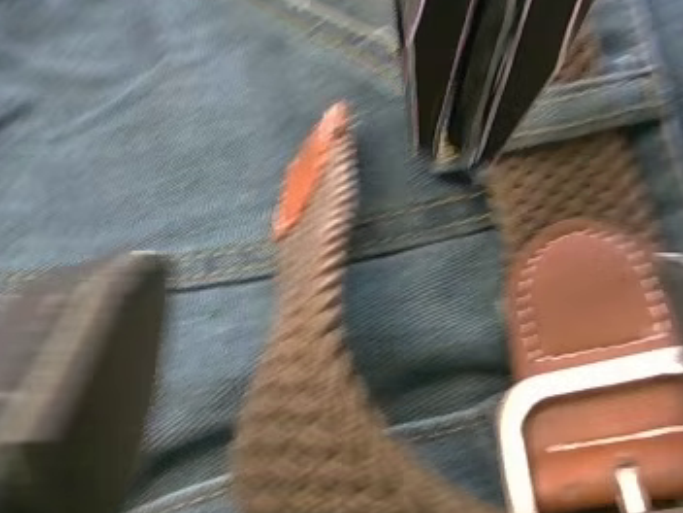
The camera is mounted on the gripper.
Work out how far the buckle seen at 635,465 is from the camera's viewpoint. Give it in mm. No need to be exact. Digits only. 135
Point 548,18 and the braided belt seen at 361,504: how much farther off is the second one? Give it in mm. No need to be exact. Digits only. 22
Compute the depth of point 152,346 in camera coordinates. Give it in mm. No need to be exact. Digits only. 86
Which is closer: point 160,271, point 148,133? point 160,271
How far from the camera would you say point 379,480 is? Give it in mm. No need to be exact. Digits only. 120
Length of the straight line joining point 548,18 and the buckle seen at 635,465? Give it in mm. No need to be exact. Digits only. 81
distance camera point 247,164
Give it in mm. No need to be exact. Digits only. 214
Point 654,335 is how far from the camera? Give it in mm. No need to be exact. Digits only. 147
